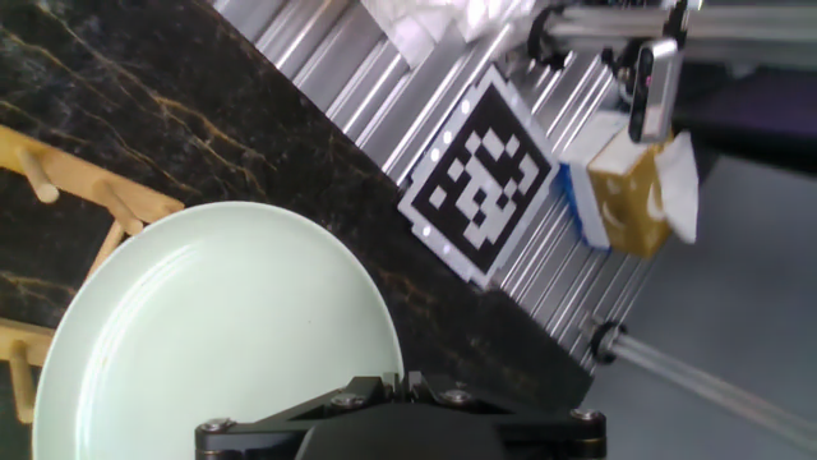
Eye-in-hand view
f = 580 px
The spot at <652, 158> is 99 mm above the table.
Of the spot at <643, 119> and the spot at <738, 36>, the spot at <643, 119> is lower.
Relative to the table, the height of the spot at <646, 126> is 177 mm.
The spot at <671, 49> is 194 mm above the table.
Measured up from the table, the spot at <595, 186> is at 48 mm.
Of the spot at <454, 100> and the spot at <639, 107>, the spot at <639, 107> is higher.
